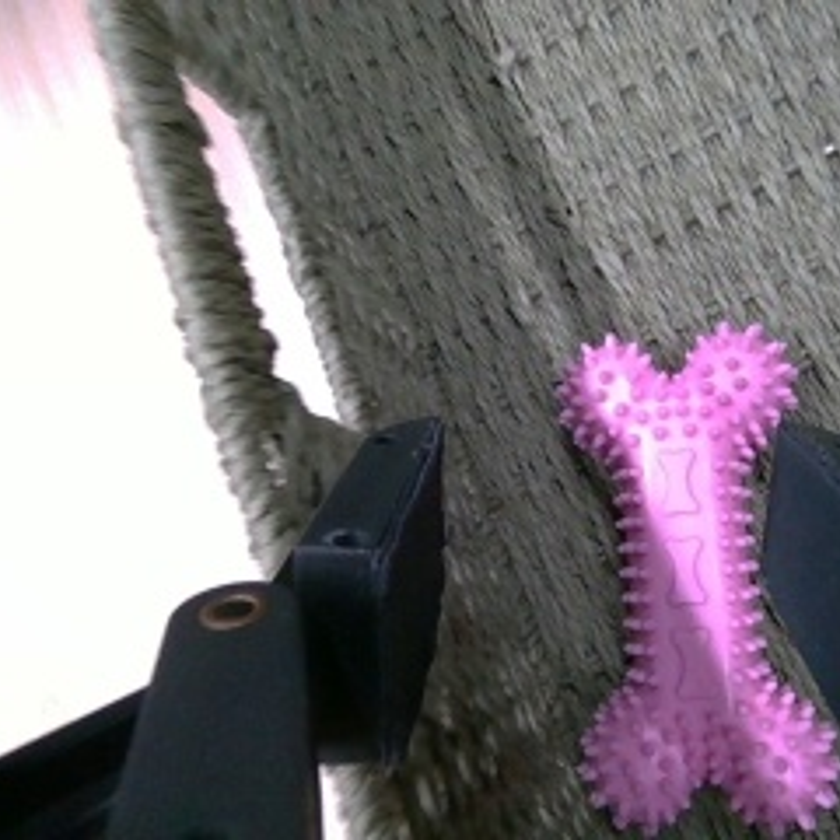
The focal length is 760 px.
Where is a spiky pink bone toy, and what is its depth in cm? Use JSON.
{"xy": [691, 568], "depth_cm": 16.9}
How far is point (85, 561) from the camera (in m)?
0.253
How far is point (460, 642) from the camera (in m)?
0.156
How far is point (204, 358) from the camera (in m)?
0.109
